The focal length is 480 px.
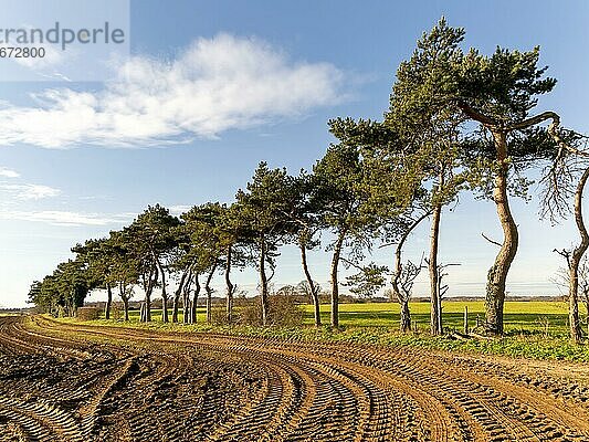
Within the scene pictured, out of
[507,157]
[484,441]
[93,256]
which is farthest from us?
[93,256]

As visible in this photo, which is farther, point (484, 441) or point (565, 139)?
point (565, 139)

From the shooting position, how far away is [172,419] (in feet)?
25.6

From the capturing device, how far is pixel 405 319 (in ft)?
71.9

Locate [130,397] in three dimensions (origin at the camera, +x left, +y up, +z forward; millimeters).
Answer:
(3310, -3567, 9676)

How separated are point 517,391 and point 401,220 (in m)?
13.1

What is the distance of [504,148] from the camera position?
16.8 m

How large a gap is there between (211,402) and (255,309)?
23802 mm

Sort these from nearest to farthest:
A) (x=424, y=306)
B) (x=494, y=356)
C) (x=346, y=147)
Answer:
(x=494, y=356) → (x=346, y=147) → (x=424, y=306)

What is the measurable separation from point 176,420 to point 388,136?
45.2 ft

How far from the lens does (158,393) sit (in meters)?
9.89

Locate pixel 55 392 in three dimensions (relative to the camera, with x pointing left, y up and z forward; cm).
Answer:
(529, -381, 1060)

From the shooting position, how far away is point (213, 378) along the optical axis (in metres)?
11.5

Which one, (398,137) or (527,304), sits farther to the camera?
(527,304)

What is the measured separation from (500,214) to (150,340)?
647 inches

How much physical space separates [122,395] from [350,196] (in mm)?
17456

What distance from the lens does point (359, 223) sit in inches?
889

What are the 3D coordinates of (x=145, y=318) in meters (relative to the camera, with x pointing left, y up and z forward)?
(13.65, -8.95, 43.73)

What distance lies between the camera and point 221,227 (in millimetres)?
30068

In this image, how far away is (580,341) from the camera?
14.6 metres

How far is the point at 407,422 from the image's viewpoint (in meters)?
7.19

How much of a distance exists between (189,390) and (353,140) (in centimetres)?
1218

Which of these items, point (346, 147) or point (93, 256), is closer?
point (346, 147)
